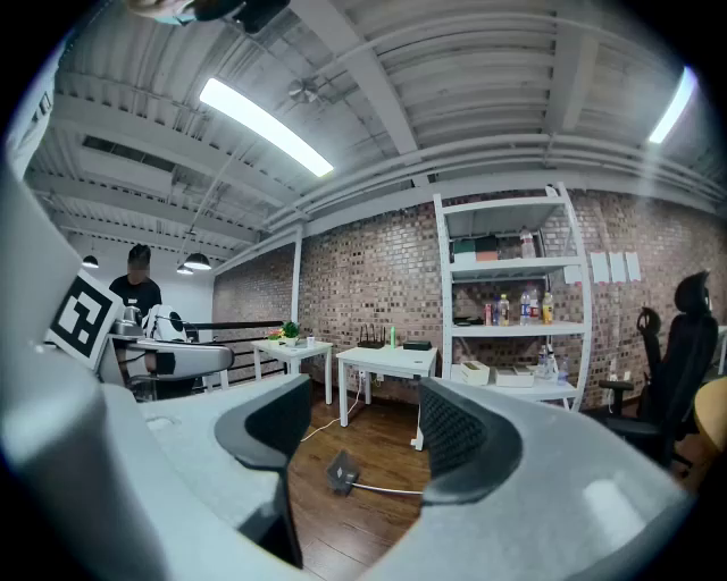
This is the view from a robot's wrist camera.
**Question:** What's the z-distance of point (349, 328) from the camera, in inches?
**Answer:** approx. 84.0 inches

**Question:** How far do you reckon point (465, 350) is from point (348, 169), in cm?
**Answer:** approx. 252.9 centimeters

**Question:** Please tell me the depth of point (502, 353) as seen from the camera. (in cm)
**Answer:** approx. 129.5 centimeters

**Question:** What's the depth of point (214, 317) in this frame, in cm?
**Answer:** approx. 481.8 centimeters

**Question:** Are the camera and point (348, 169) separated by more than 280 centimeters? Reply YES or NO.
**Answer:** NO

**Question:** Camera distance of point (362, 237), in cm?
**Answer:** approx. 216.9 centimeters

